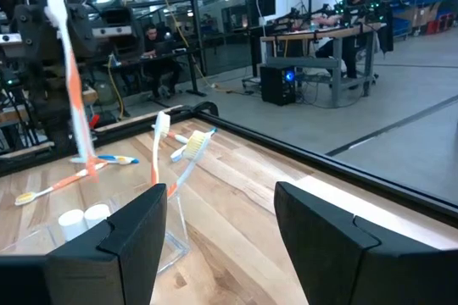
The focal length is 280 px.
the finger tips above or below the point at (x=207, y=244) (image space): Above.
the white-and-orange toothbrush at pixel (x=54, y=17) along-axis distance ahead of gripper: 18 centimetres.
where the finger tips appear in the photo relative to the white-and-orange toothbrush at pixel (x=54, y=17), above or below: Below.
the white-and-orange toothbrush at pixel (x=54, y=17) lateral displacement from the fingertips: 15 centimetres left.
